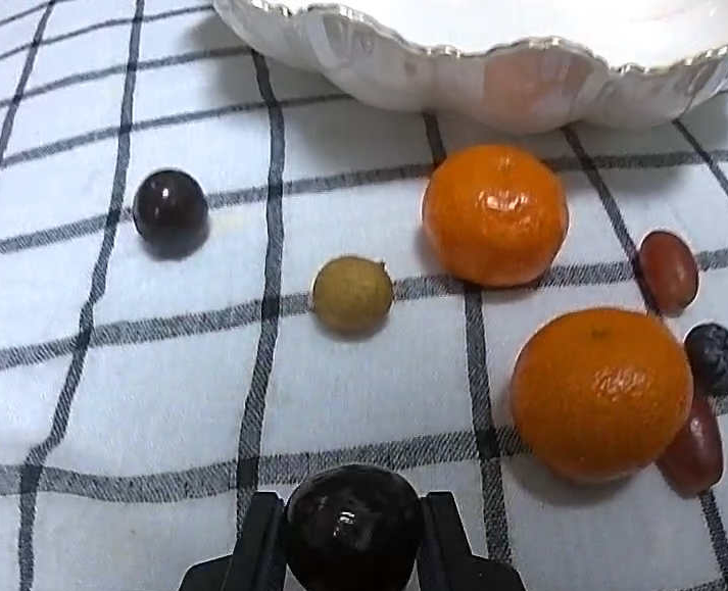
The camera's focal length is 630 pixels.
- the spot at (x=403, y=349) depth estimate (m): 0.179
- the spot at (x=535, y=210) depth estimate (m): 0.174
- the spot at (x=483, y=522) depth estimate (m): 0.147
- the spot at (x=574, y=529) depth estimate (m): 0.144
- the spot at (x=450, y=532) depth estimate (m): 0.099
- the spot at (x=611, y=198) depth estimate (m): 0.219
